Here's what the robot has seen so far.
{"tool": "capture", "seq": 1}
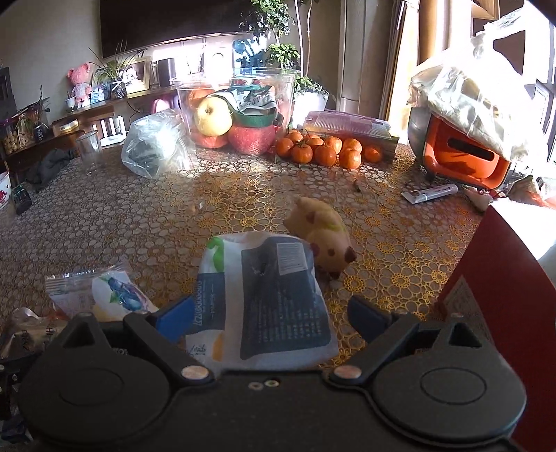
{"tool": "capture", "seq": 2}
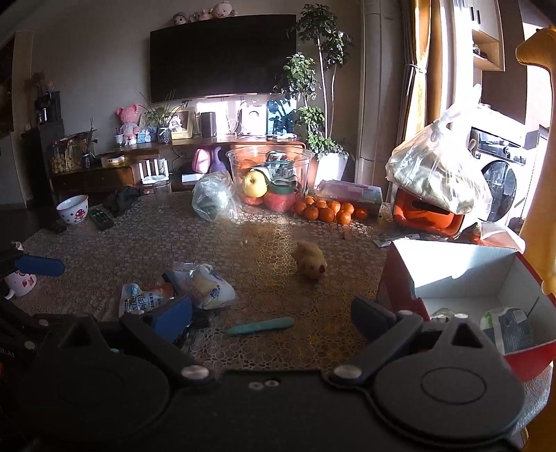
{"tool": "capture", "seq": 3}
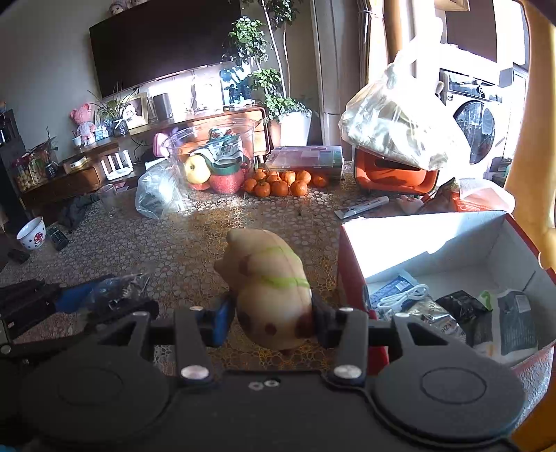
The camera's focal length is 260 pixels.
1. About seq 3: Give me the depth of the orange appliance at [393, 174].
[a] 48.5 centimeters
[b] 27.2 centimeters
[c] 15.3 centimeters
[a] 48.5 centimeters
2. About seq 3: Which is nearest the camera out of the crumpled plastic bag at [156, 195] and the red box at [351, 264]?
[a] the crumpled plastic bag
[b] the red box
[b] the red box
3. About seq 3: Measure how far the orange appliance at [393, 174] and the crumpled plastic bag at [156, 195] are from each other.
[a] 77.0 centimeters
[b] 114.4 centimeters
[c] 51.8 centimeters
[c] 51.8 centimeters
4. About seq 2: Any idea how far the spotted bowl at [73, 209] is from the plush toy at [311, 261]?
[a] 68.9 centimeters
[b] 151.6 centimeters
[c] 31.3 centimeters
[a] 68.9 centimeters
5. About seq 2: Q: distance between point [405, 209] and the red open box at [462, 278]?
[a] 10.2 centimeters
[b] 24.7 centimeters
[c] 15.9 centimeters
[b] 24.7 centimeters
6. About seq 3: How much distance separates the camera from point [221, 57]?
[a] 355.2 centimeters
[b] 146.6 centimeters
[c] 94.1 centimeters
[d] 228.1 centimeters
[b] 146.6 centimeters
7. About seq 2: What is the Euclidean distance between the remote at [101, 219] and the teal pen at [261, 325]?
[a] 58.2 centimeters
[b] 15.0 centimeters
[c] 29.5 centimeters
[a] 58.2 centimeters
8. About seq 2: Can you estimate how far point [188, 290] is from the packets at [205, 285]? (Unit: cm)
3.0 centimeters
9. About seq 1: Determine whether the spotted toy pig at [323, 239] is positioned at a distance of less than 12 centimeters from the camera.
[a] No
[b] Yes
[a] No
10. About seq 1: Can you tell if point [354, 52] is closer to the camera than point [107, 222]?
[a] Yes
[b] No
[b] No
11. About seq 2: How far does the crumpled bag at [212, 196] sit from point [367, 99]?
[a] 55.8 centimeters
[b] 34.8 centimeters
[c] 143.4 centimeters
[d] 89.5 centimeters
[c] 143.4 centimeters
